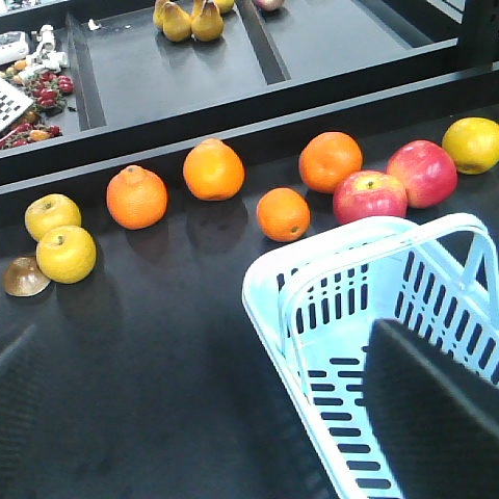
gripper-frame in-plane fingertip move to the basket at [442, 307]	Right 0.232 meters / down 0.182 meters
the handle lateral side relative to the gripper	Right
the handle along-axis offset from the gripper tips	0.256 meters
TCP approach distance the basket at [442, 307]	0.329 meters
